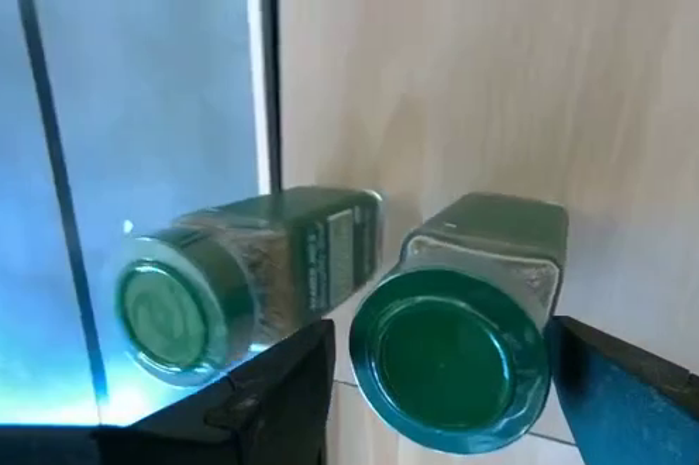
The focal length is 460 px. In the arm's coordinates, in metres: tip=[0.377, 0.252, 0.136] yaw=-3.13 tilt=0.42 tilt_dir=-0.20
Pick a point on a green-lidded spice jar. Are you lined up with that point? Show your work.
Green-lidded spice jar: at (457, 345)
Going straight down, the gripper lands at: (445, 337)
Offset right in the image: about 0.007 m
Offset up in the image: about 0.006 m
Image right, in the arm's axes = (cos(yaw), sin(yaw)) = (cos(-3.13), sin(-3.13)) = (-1.000, -0.012)
Image up, in the arm's axes = (-sin(yaw), cos(yaw)) = (0.012, -1.000)
Move = offset right * image right + offset up * image up = 0.007 * (-1.000, -0.012) + 0.006 * (0.012, -1.000) = (-0.007, -0.006) m
Goal = tip + move = (0.377, 0.252) + (-0.007, -0.006) = (0.370, 0.246) m
Distance to move = sqrt((-0.007)^2 + (-0.006)^2) = 0.009 m
Lined up (within 0.02 m)? 0.009 < 0.02, so yes
